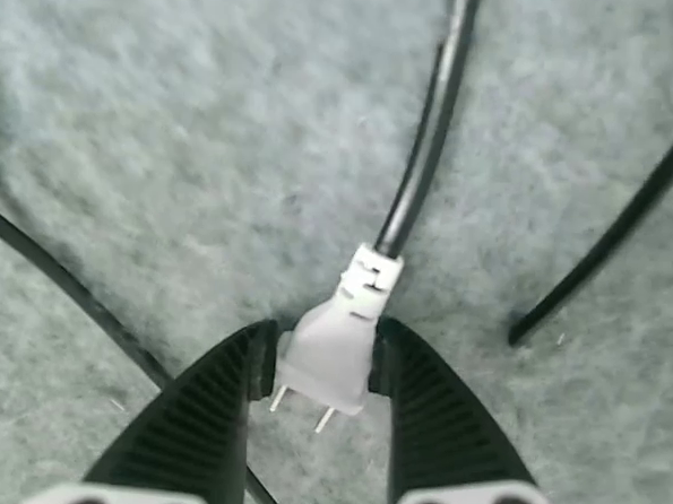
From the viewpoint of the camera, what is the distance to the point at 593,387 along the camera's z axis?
12.3 cm

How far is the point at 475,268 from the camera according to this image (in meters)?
0.11

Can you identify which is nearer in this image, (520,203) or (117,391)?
(520,203)

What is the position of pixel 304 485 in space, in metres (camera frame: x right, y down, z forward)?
(-0.009, 0.068, 0.149)

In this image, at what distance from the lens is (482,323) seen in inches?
4.64

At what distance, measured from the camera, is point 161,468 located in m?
0.08

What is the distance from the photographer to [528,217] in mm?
105

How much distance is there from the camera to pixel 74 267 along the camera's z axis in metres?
0.12

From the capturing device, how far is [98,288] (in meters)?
0.12

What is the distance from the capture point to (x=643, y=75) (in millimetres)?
91

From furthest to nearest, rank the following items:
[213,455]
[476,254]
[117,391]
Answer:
[117,391] > [476,254] > [213,455]

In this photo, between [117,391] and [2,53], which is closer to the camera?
[2,53]

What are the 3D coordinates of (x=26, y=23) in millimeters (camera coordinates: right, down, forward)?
(-59, -43, 98)

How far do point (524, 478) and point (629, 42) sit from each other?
0.251 feet

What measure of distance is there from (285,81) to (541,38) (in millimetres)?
47

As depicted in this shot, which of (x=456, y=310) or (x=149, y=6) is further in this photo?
(x=456, y=310)

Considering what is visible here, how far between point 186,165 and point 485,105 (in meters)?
0.06

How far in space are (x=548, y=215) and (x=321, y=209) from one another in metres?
0.05

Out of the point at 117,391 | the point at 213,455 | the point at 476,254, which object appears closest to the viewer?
the point at 213,455

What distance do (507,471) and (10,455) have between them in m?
0.15

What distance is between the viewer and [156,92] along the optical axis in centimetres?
10.1

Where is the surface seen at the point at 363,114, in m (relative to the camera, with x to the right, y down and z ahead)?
(0.005, -0.027, 0.099)

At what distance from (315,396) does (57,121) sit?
82mm
